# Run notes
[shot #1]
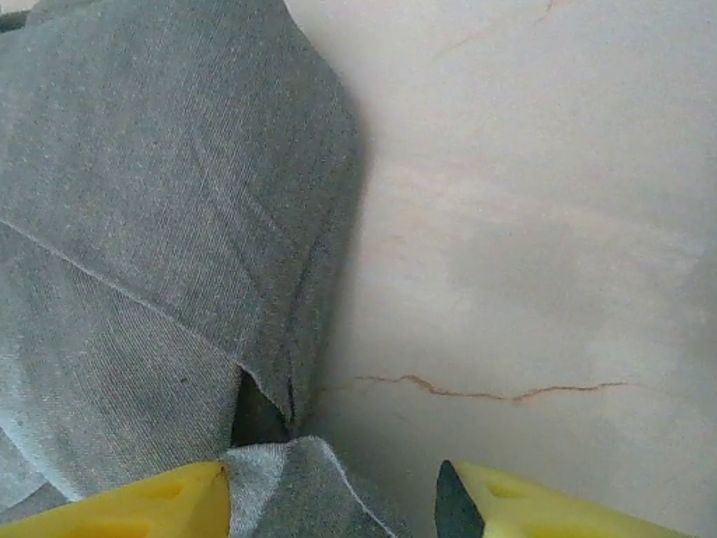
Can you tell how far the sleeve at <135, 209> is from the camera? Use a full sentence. Seen from the camera, the sleeve at <135, 209> lies at a depth of 111 mm.
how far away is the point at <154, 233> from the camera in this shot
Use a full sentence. The distance from the camera to the point at <154, 233> is 111 mm.
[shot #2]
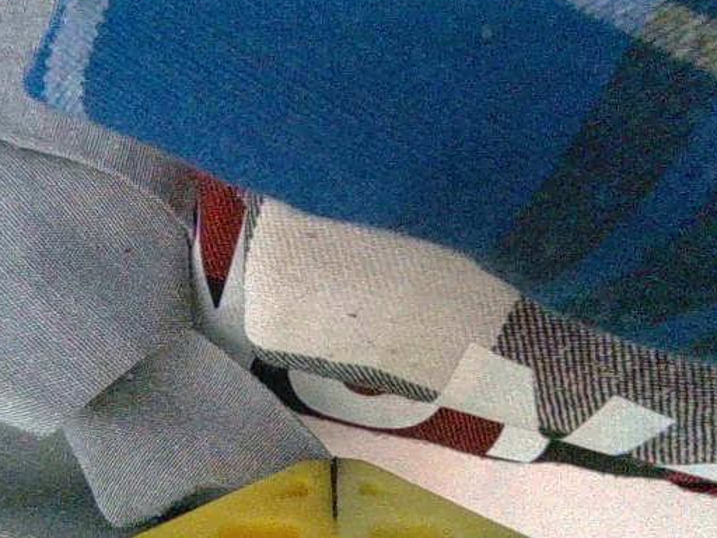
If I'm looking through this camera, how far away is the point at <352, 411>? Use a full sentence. From the viewpoint of this photo, the point at <352, 411> is 109 mm away.
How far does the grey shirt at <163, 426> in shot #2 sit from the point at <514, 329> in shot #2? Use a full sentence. The distance of the point at <514, 329> in shot #2 from the grey shirt at <163, 426> in shot #2 is about 61 mm.
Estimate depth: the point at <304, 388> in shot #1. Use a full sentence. Relative to the camera, the point at <304, 388> in shot #1 sits at a depth of 134 mm.
